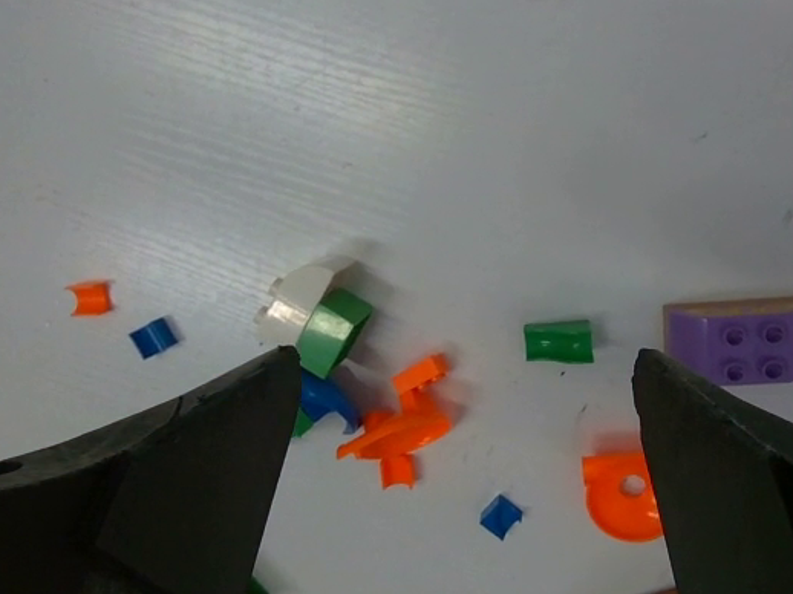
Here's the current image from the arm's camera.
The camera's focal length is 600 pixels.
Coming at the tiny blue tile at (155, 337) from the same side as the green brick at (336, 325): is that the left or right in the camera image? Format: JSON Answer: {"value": "right"}
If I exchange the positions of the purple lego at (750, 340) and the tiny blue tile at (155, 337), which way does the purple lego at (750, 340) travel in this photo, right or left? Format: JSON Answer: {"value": "left"}
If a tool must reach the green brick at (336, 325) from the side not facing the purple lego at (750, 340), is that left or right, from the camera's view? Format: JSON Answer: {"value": "left"}
